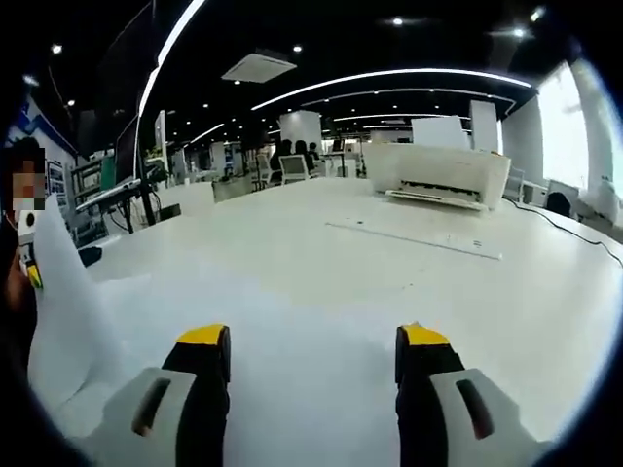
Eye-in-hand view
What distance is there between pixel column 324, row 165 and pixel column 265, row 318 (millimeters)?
3476 millimeters
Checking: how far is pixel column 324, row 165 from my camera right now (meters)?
3.38 meters
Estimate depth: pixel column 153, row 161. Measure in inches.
93 inches
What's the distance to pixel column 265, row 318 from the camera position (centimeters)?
16 centimeters
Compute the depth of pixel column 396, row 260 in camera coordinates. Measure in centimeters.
22 centimeters
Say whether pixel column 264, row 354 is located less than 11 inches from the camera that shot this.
yes
